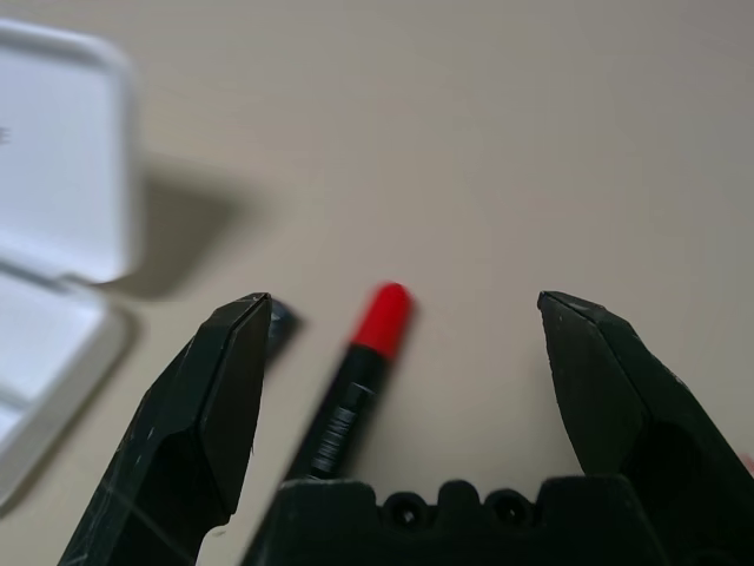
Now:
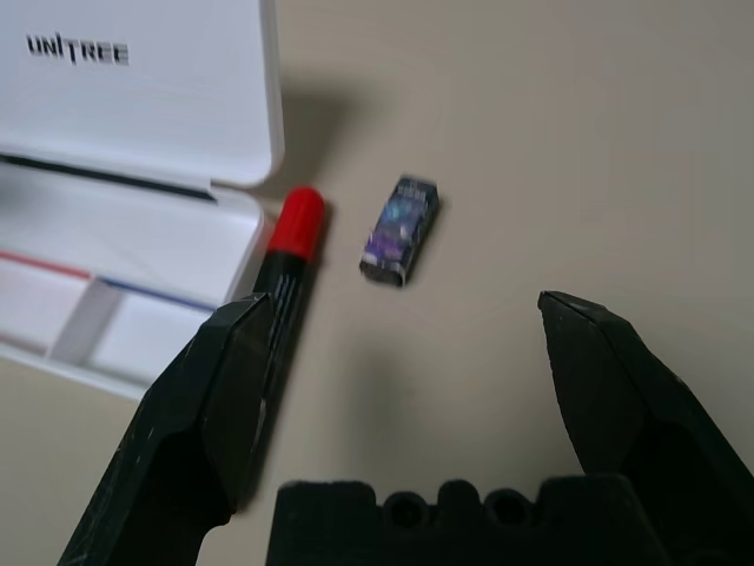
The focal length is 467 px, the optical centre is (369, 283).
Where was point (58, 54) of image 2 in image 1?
out of view
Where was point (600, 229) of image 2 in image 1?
[446, 367]
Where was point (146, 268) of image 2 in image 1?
out of view
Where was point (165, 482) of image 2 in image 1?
on the gripper
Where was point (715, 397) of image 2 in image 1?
out of view
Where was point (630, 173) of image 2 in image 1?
[487, 312]
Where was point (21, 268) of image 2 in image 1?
out of view
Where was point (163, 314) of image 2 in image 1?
out of view
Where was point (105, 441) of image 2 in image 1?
out of view
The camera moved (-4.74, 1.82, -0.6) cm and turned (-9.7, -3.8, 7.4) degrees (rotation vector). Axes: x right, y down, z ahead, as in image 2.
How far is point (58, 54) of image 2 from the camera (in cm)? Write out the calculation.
Same point in image 1: out of view, so can't triangulate
Depth by eye ≈ 20.0 cm
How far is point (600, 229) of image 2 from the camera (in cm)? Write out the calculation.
Same point in image 1: (446, 367)
Lens distortion: small
Without the rotation = (446, 367) rotated by (9.7, 3.8, -7.4) degrees = (482, 275)
Parallax in x = 482 - 600 = -118 px
Pixels from centre = 482 - 369 = 113 px
Depth = (focal length × move right - pixels from centre × move ahead) / parallax = (467 × (-4.74) - 113 × (-0.6)) / (-118) = (-2213.58 - (-67.8)) / (-118) = -2145.78 / (-118) = 18.2 cm
